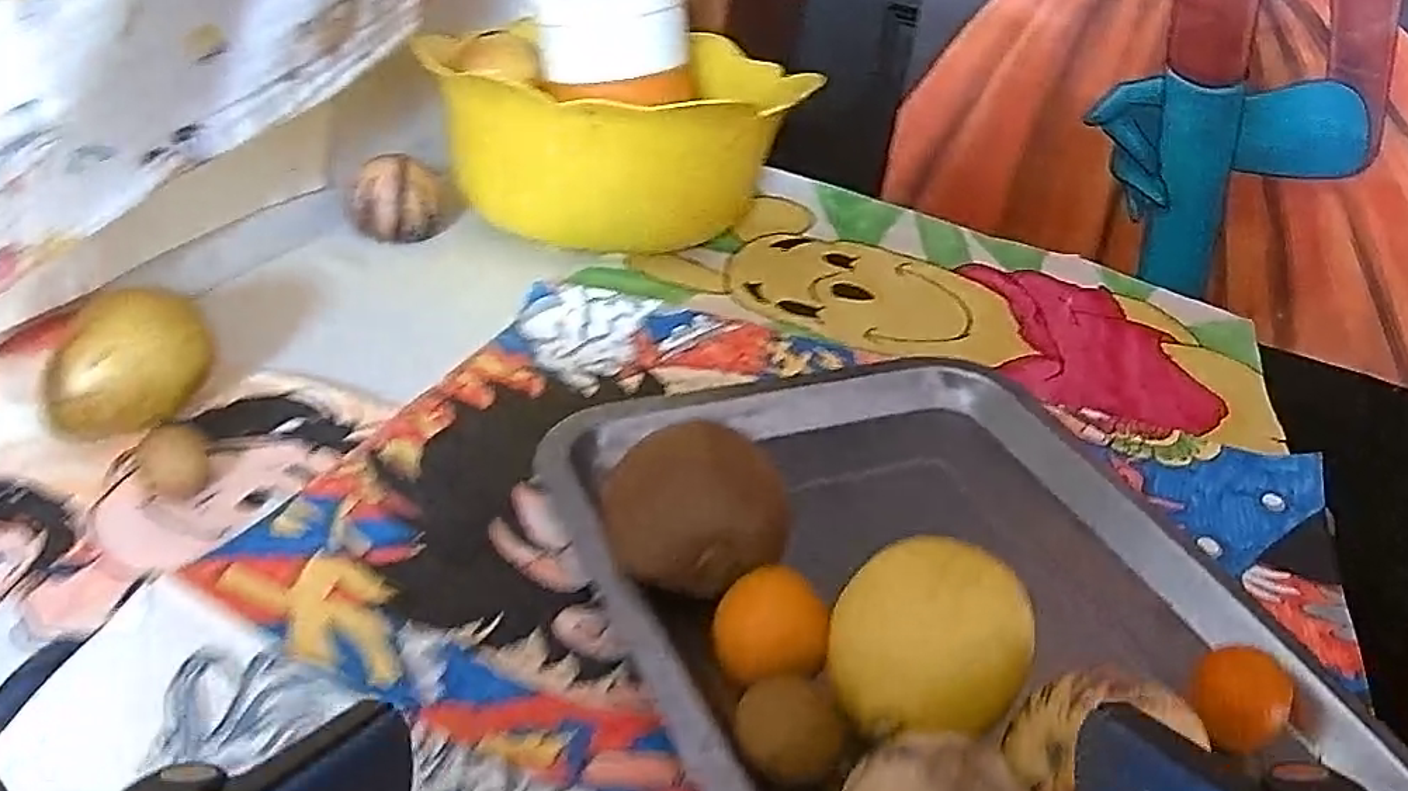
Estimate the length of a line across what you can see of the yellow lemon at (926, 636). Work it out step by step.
True size ≈ 5.4 cm
Opposite edges: (829, 636), (1034, 636)
Size in pixels = 1034 - 829 = 205 px
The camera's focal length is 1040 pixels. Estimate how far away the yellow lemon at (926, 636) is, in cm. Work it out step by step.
Depth = focal length × true size / size in pixels = 1040 × 5.4 / 205 = 27.4 cm
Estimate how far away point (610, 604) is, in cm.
29.9
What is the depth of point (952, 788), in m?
0.218
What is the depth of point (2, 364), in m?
0.331
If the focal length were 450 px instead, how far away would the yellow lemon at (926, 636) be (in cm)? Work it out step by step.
Depth = focal length × true size / size in pixels = 450 × 5.4 / 205 = 11.9 cm
